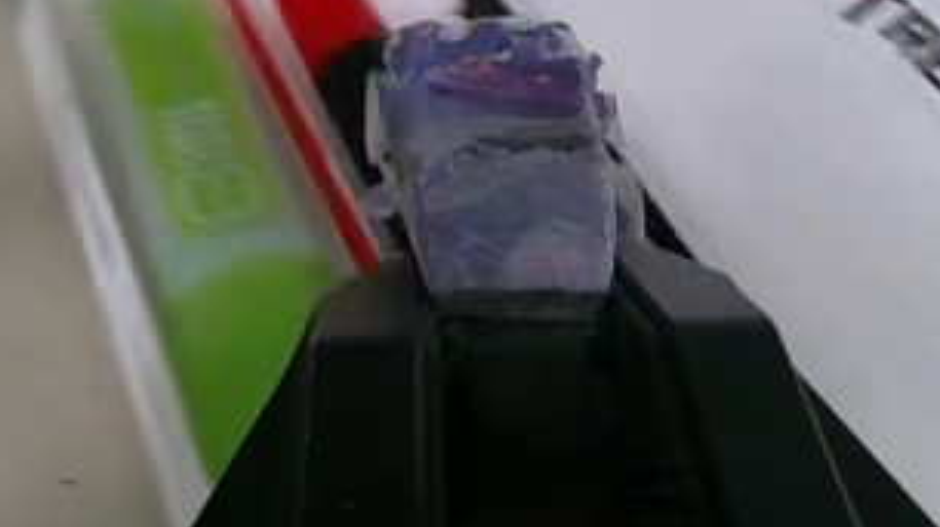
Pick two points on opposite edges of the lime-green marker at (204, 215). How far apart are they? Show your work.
True size ≈ 2.5 cm
Opposite edges: (133, 239), (291, 188)
Size in pixels = √((291 - 133)² + (239 - 188)²) = 166 px
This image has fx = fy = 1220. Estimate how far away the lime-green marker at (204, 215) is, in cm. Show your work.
Distance = focal length × true size / size in pixels = 1220 × 2.5 / 166 = 18.4 cm
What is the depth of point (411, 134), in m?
0.10
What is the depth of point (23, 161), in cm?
21.5
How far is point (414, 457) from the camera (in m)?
0.07
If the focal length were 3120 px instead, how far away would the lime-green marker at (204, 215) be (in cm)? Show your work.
Distance = focal length × true size / size in pixels = 3120 × 2.5 / 166 = 47.0 cm
